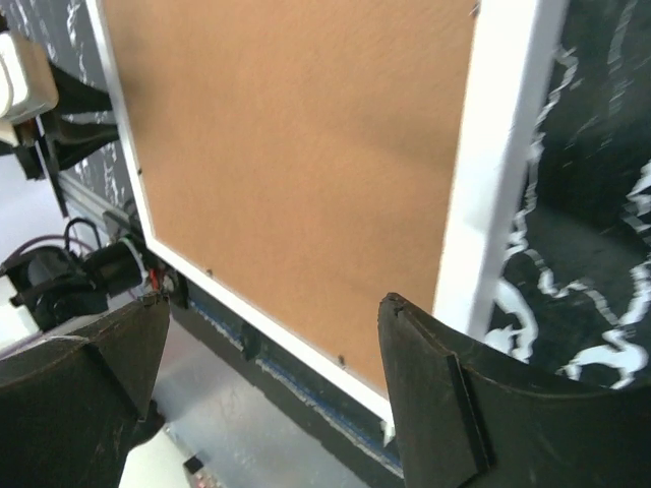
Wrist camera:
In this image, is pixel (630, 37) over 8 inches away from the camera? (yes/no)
No.
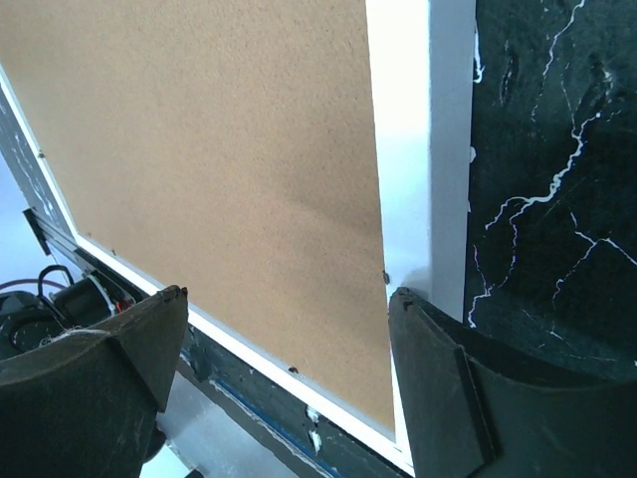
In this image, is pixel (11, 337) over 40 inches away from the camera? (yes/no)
No.
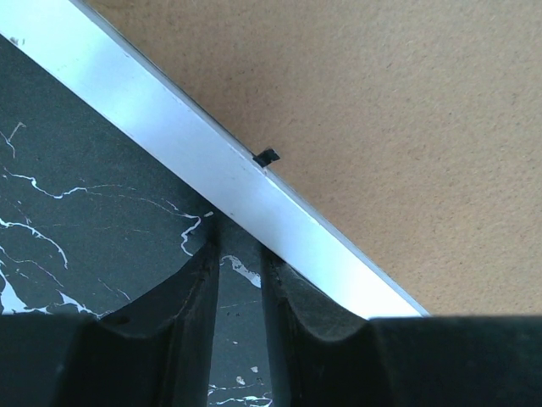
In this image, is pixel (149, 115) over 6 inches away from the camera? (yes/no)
No.
